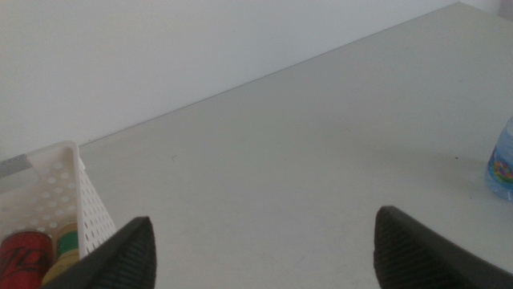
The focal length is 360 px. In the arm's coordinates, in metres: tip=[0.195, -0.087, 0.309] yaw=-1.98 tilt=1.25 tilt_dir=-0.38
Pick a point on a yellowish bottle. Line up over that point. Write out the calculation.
Yellowish bottle: pixel (66, 242)
Where the gripper would land: below the picture
Gap right in the picture ≈ -0.246 m
Gap up in the picture ≈ 0.179 m
Picture right, in the arm's axes = (cos(yaw), sin(yaw)) = (cos(-1.98), sin(-1.98)) = (-0.398, -0.917)
Picture up, in the arm's axes = (-sin(yaw), cos(yaw)) = (0.917, -0.398)
Move = gap right × picture right + gap up × picture up = -0.246 × (-0.398, -0.917) + 0.179 × (0.917, -0.398) = (0.262, 0.154) m
Goal = tip + move = (0.195, -0.087) + (0.262, 0.154) = (0.457, 0.067) m
Distance to move = √(0.262² + 0.154²) = 0.304 m
Lined up before the move (within 0.02 m)? 0.304 ≥ 0.02, so no
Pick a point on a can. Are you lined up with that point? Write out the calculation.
Can: pixel (22, 255)
Where the gripper would land: below the picture
Gap right in the picture ≈ -0.283 m
Gap up in the picture ≈ 0.160 m
Picture right, in the arm's axes = (cos(yaw), sin(yaw)) = (cos(-1.98), sin(-1.98)) = (-0.398, -0.917)
Picture up, in the arm's axes = (-sin(yaw), cos(yaw)) = (0.917, -0.398)
Move = gap right × picture right + gap up × picture up = -0.283 × (-0.398, -0.917) + 0.160 × (0.917, -0.398) = (0.259, 0.196) m
Goal = tip + move = (0.195, -0.087) + (0.259, 0.196) = (0.454, 0.109) m
Distance to move = √(0.259² + 0.196²) = 0.325 m
Lined up (within 0.02 m)? 0.325 ≥ 0.02, so no
